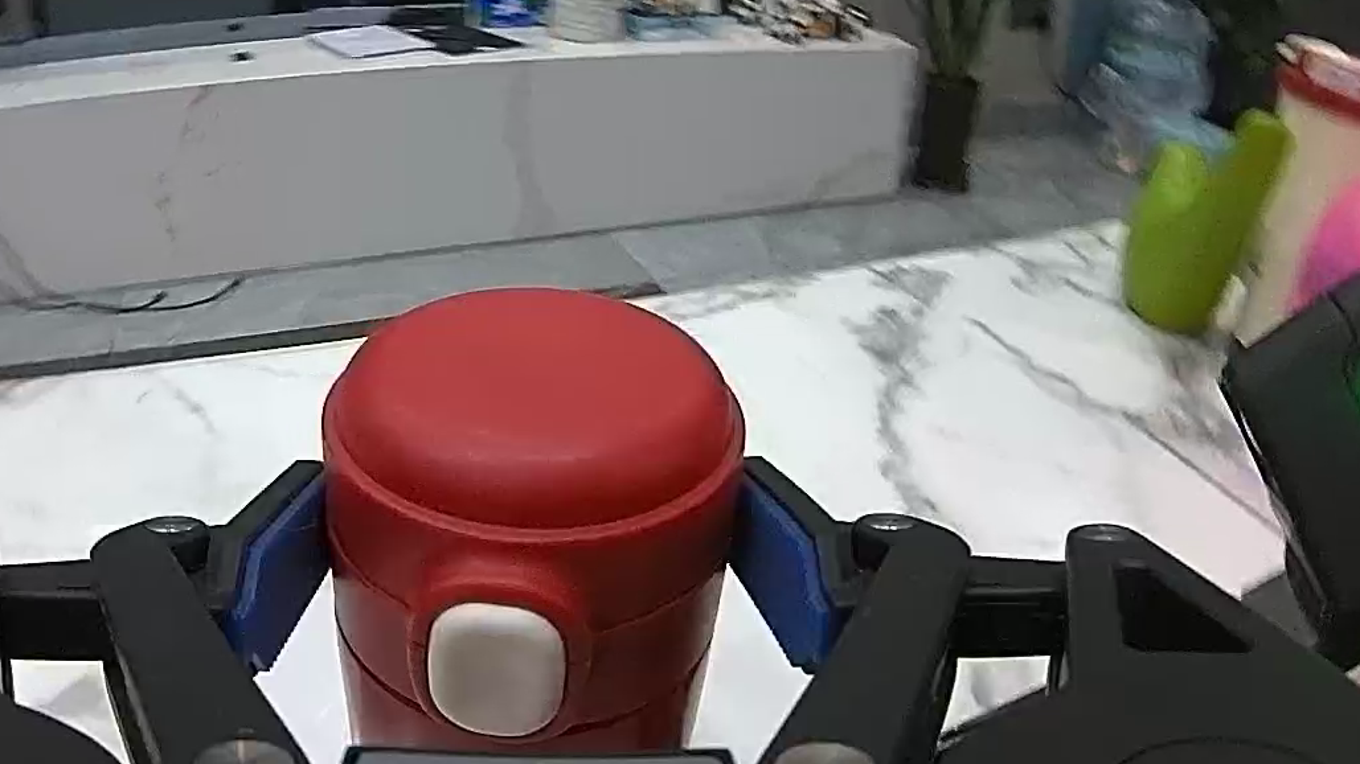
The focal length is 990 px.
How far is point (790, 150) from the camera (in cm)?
172.1
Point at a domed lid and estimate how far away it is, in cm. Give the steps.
Position in the image: (532, 422)
Opposite edges: (326, 409), (737, 409)
Span in the image = 737 − 326 = 411 px
True span ≈ 5.3 cm
Depth = focal length × true span ÷ span in the image = 990 × 5.3 ÷ 411 = 12.8 cm
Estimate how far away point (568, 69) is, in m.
1.527
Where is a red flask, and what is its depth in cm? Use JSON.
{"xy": [532, 537], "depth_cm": 11.0}
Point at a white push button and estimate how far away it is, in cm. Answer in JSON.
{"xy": [492, 665], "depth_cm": 10.8}
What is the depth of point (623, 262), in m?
1.585
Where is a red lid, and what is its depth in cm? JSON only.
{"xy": [1344, 85], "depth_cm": 38.1}
